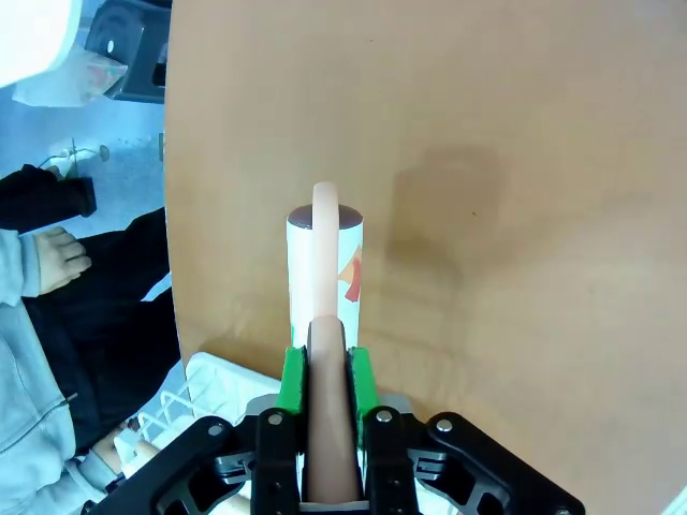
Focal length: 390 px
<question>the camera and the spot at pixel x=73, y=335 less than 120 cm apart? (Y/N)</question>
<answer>Y</answer>
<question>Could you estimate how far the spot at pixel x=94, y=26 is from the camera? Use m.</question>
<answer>0.745 m</answer>
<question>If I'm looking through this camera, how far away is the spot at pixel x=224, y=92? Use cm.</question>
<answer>28.6 cm</answer>
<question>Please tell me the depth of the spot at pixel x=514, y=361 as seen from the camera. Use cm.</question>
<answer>28.9 cm</answer>
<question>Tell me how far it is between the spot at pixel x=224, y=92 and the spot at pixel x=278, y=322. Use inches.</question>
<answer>8.2 in</answer>
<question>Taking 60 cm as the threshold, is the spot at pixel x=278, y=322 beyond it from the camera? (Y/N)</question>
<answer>N</answer>
